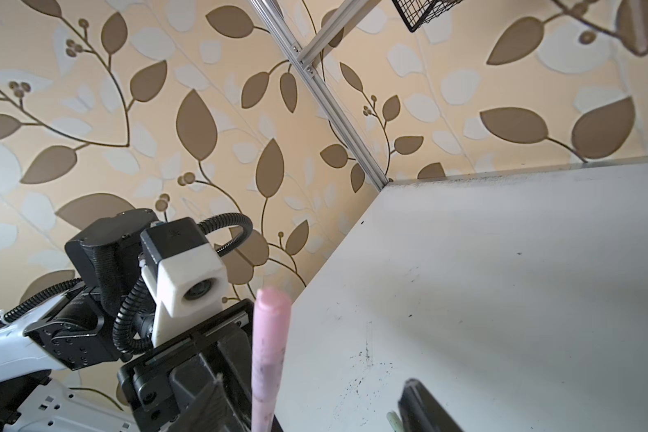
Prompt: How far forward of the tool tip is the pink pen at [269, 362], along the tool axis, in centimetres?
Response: 1.3

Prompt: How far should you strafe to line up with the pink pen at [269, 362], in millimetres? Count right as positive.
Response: -16

